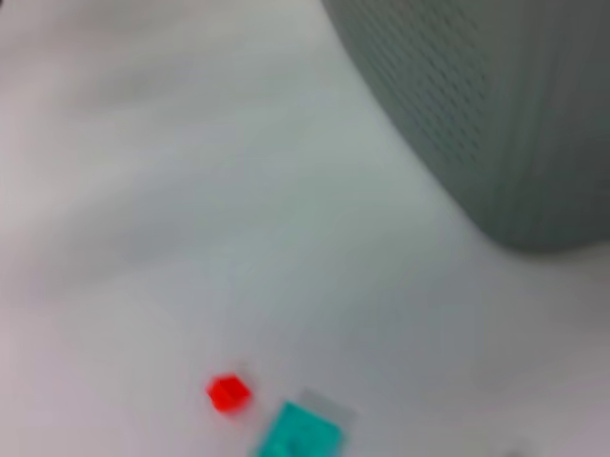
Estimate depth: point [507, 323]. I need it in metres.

approx. 0.302 metres

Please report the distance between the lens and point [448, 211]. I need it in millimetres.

approx. 349 millimetres

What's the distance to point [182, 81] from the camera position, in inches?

approx. 18.0 inches

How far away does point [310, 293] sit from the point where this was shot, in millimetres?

approx. 329 millimetres

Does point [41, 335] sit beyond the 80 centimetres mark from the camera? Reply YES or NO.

NO

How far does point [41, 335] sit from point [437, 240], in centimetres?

approx. 23.8 centimetres

